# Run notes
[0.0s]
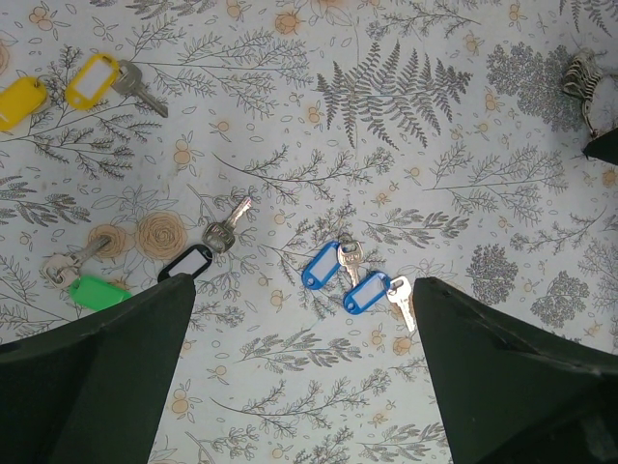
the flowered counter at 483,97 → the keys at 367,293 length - 224 mm.
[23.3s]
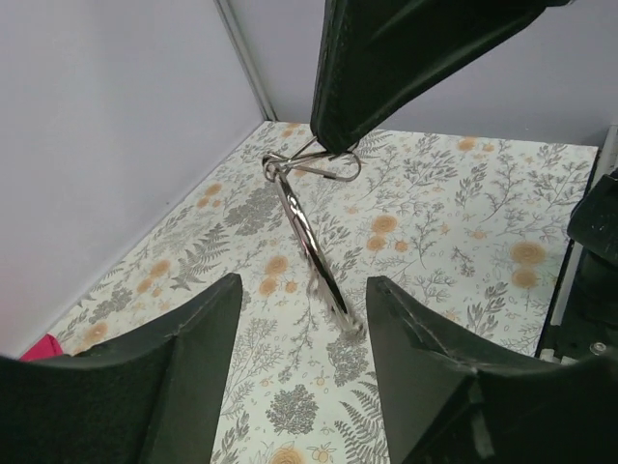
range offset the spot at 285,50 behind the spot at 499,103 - 176 mm.
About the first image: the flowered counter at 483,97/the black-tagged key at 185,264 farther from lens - The flowered counter.
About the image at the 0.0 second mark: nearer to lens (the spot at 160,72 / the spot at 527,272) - The spot at 160,72.
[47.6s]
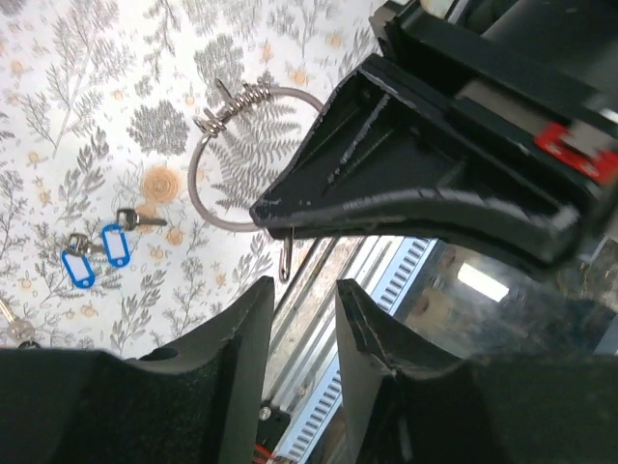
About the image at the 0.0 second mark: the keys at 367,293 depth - 336 mm.
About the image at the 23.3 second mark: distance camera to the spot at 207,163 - 887 mm.
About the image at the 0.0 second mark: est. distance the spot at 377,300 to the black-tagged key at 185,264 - 169 mm.
